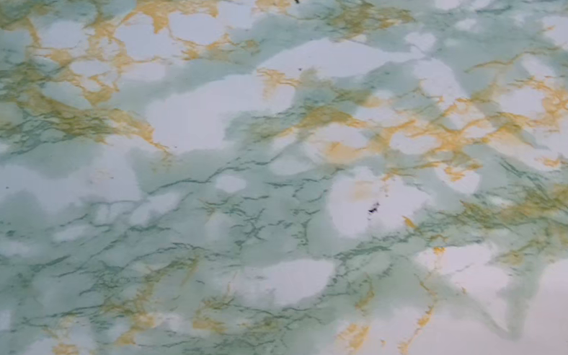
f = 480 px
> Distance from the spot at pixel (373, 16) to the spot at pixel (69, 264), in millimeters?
around 253mm
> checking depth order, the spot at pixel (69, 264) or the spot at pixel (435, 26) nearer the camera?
the spot at pixel (69, 264)
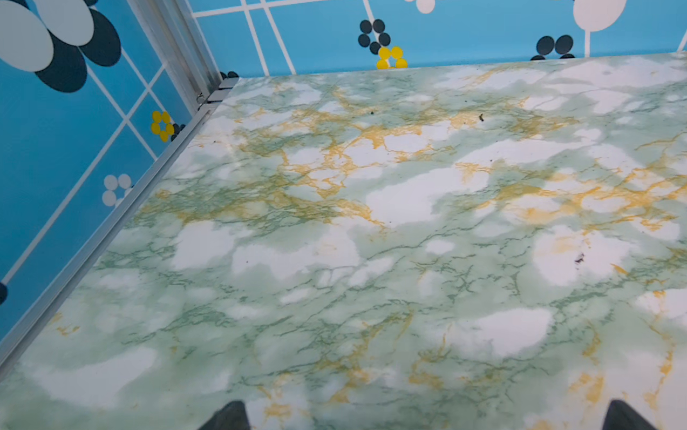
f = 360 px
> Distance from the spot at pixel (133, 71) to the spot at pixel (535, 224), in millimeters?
around 424mm
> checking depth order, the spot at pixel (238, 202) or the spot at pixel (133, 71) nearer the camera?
the spot at pixel (238, 202)
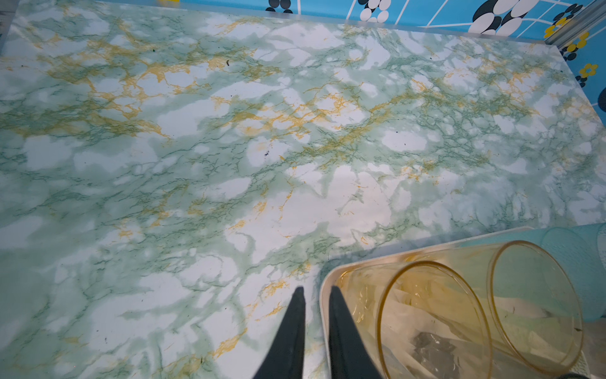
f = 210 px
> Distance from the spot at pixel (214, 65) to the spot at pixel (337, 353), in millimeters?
around 382mm
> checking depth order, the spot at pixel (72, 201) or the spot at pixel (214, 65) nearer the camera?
the spot at pixel (72, 201)
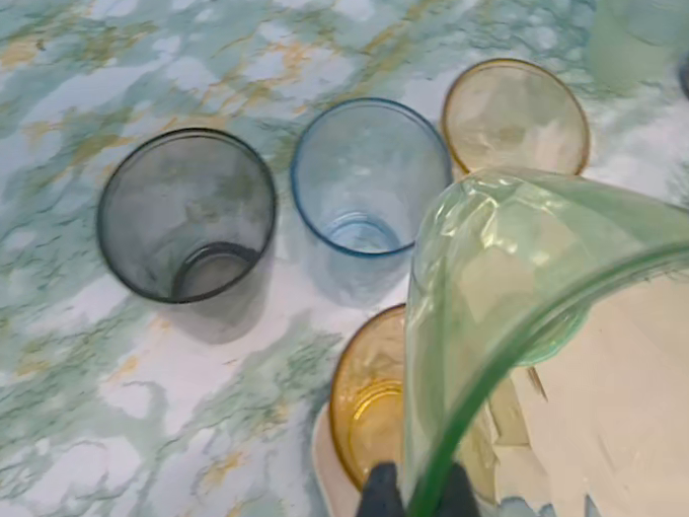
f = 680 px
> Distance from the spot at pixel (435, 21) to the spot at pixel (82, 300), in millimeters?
around 332mm
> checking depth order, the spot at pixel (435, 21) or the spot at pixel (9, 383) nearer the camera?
the spot at pixel (9, 383)
